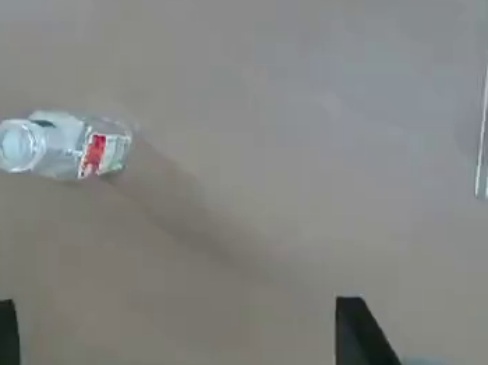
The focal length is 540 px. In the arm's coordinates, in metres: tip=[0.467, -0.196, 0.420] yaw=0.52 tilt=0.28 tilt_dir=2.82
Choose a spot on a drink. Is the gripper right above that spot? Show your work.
Drink: at (62, 145)
Spot straight below the gripper: (279, 198)
Gap right in the picture ≈ -0.171 m
Gap up in the picture ≈ 0.053 m
Picture right, in the arm's axes = (cos(yaw), sin(yaw)) = (cos(0.52), sin(0.52)) = (0.868, 0.497)
Picture up, in the arm's axes = (-sin(yaw), cos(yaw)) = (-0.497, 0.868)
Move = gap right * picture right + gap up * picture up = -0.171 * (0.868, 0.497) + 0.053 * (-0.497, 0.868) = (-0.175, -0.039) m
New position = tip + move = (0.467, -0.196) + (-0.175, -0.039) = (0.292, -0.235) m
Distance to move = sqrt((-0.175)^2 + (-0.039)^2) = 0.179 m
Lined up (within 0.02 m)? 0.179 >= 0.02, so no
